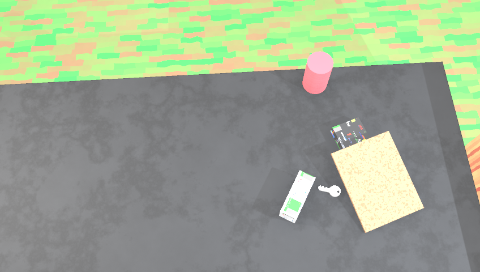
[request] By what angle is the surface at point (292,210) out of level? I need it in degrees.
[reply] 0°
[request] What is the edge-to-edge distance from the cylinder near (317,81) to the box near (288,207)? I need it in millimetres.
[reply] 158 millimetres
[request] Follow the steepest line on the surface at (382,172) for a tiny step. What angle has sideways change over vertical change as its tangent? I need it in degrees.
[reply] 78°
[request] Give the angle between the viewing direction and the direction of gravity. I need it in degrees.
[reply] 22°
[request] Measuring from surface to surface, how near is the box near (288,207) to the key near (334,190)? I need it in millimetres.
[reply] 10 millimetres
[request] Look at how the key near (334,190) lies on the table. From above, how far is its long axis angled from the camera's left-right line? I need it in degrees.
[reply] 4°
